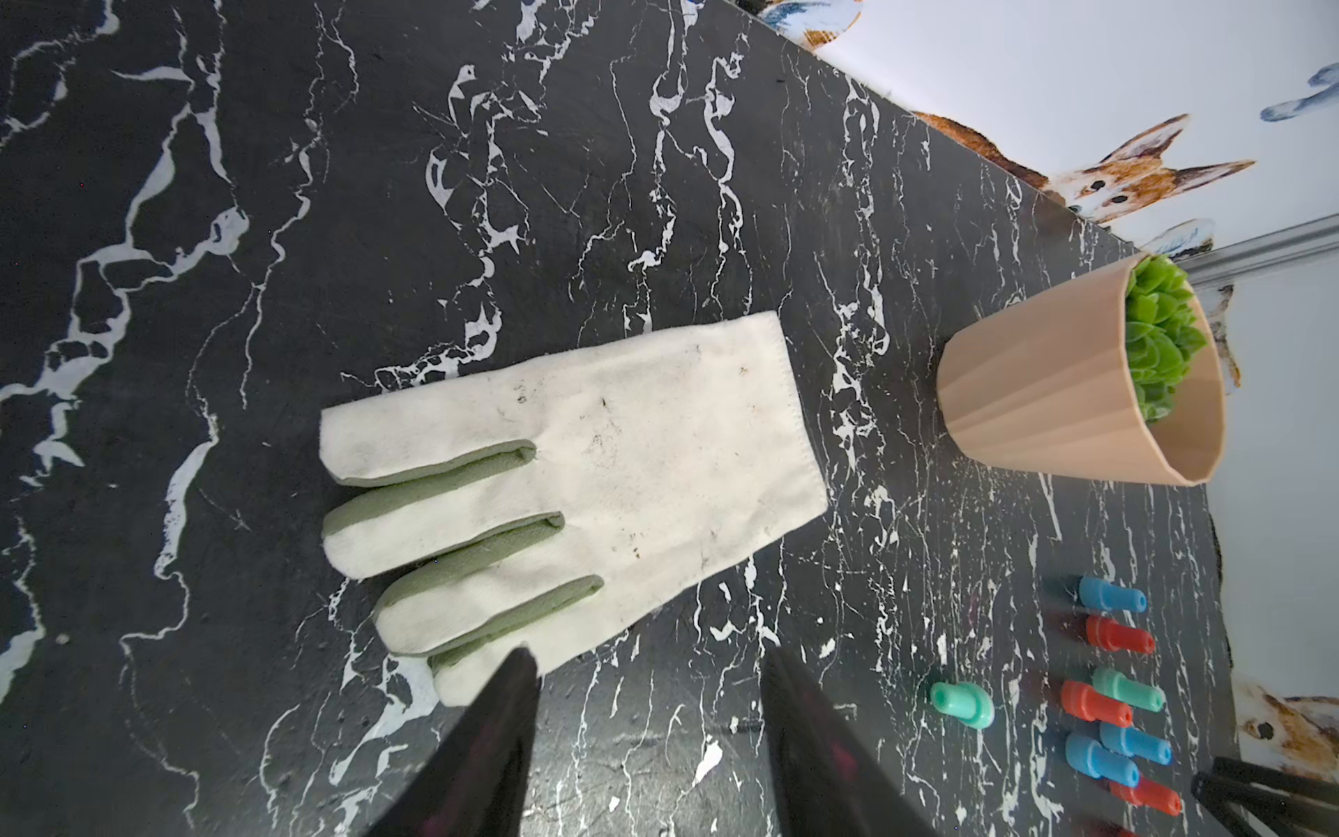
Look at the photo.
The estimate for the length of the white glove is 25.7 centimeters.
The white glove has a depth from the camera of 23.4 centimeters.
